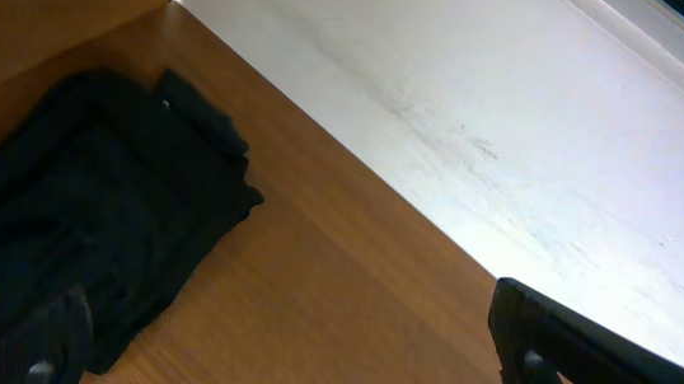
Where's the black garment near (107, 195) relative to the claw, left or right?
Left
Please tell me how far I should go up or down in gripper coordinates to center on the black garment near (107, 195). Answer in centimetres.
Down 15.3 cm
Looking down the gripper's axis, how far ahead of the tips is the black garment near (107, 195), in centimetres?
Approximately 29.5 cm
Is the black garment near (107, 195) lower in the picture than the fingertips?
No
